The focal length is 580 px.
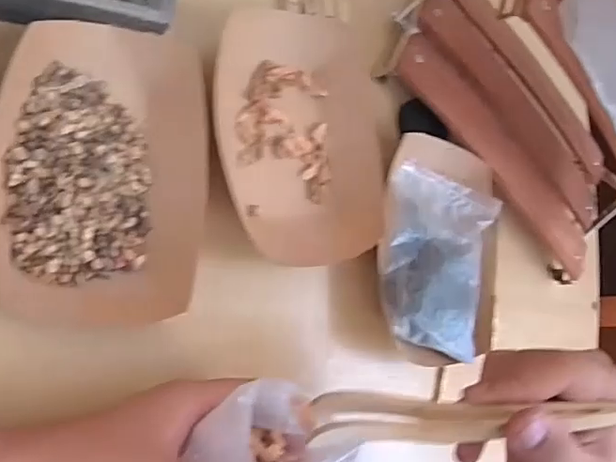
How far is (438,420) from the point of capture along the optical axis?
0.24 metres

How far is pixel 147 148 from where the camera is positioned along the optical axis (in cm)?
32.8

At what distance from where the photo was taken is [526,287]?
53.9 cm

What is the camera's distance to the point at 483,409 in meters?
0.24

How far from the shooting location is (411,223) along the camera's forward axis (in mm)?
437

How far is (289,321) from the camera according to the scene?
15.16 inches
